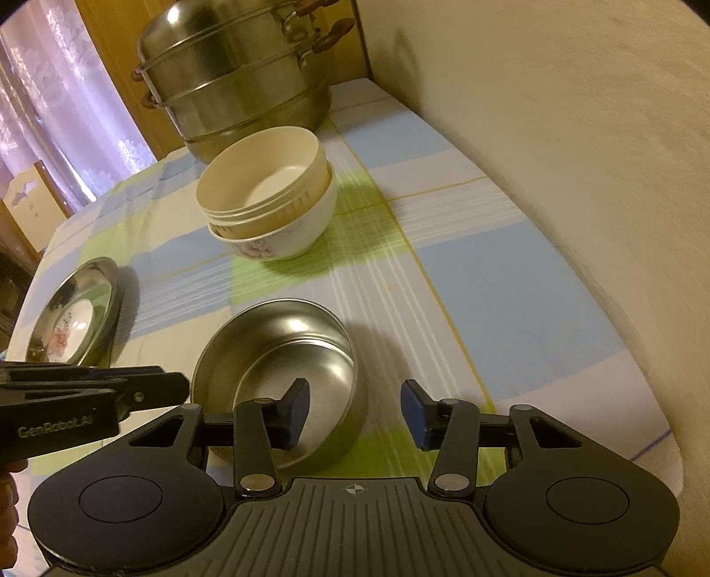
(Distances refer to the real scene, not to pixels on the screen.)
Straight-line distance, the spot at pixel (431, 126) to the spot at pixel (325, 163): 9.8 in.
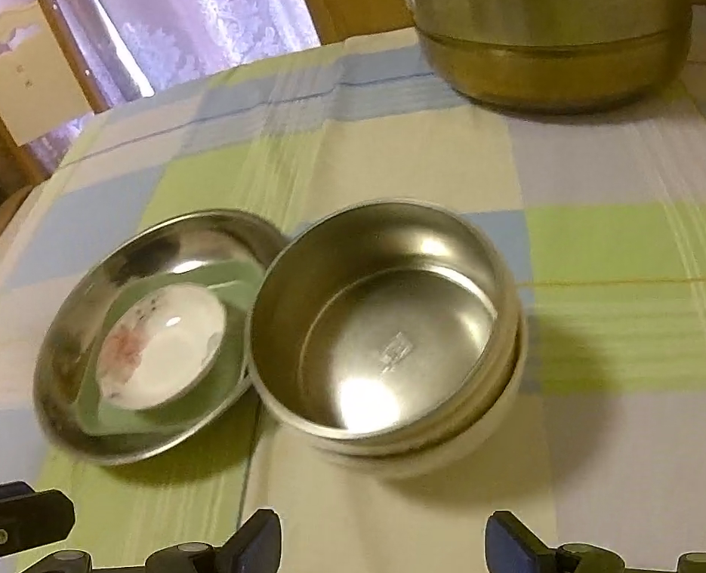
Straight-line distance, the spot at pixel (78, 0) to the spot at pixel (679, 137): 65.6 in.
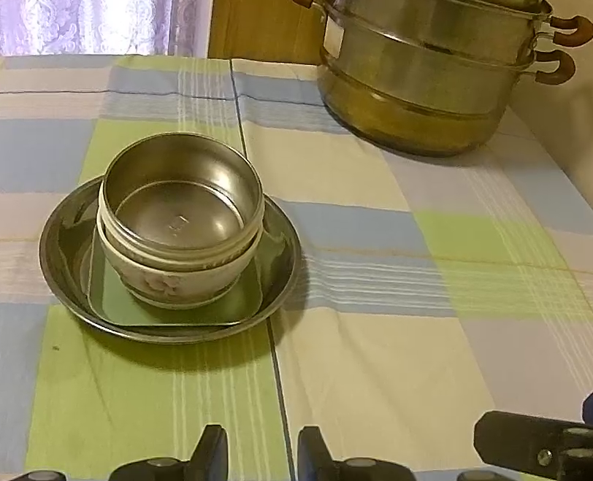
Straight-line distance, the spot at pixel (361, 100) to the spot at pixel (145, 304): 14.8 in.
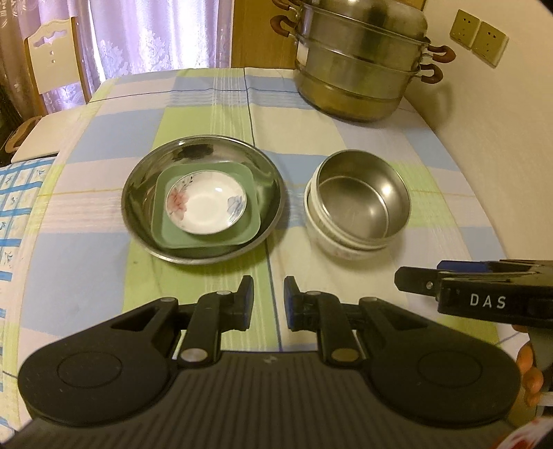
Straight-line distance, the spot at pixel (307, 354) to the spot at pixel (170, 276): 10.3 in.
